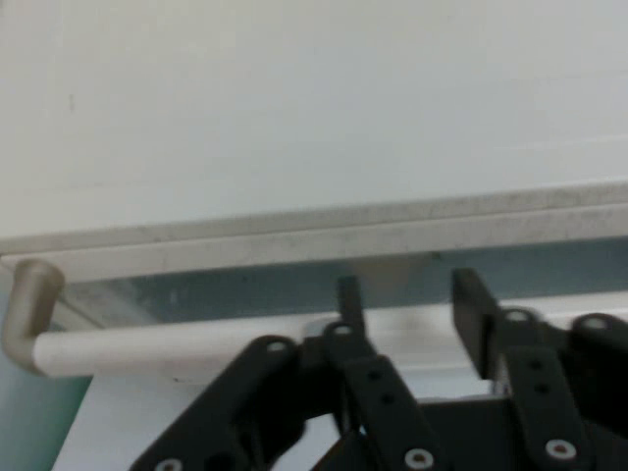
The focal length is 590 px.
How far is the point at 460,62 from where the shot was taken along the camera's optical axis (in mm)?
267

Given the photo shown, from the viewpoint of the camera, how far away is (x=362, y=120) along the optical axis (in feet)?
0.86

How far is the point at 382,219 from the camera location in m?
0.25

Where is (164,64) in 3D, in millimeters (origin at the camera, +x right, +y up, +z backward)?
(-74, 84, -293)

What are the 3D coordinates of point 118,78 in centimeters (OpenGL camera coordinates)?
(-9.6, 7.6, -29.3)

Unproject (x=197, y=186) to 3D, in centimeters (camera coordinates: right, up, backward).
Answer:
(-5.1, 2.1, -25.8)

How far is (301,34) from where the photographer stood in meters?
0.29

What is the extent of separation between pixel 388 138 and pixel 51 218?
150 mm

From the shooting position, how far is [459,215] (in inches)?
9.67

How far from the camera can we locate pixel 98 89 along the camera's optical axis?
291mm

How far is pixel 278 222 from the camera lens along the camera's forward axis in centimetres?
25.0

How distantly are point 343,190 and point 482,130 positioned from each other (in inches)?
2.49

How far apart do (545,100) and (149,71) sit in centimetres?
18.4

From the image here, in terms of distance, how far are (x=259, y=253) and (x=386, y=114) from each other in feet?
0.27

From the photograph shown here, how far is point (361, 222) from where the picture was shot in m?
0.25

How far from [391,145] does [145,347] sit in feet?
0.44

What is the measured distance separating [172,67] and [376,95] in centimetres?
10.2

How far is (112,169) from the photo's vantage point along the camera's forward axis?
0.27 meters
